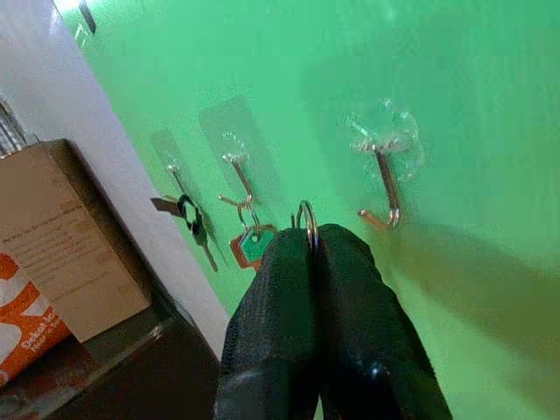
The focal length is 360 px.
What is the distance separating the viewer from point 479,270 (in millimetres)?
96

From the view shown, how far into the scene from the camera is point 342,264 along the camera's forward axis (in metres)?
0.078

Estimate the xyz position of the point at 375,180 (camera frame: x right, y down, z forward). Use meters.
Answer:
(0.030, -0.008, 0.108)

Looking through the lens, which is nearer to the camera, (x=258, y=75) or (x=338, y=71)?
(x=338, y=71)

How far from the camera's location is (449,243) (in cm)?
9.9

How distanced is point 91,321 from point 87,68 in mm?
572

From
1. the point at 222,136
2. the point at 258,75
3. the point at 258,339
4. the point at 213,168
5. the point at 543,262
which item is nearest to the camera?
the point at 258,339

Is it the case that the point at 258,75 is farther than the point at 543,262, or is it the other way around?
the point at 258,75

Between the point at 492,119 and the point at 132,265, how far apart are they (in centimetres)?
76.1

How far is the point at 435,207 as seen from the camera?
0.096 metres

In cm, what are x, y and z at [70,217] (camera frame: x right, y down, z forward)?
(-39.3, 1.7, 66.3)

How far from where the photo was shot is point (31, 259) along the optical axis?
664 millimetres

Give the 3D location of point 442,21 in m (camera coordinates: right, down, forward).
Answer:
(0.034, -0.039, 0.073)

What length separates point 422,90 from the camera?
0.274ft

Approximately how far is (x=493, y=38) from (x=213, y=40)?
0.102 m

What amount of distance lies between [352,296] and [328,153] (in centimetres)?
6.2

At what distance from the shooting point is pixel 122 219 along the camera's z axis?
2.314ft

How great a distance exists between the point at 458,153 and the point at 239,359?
0.222 feet

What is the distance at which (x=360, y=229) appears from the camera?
125mm

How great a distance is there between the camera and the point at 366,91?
9.5 cm

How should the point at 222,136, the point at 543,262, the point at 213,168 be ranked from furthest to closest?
the point at 213,168 → the point at 222,136 → the point at 543,262

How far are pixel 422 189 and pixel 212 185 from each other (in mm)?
148

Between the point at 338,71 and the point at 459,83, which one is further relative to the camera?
the point at 338,71
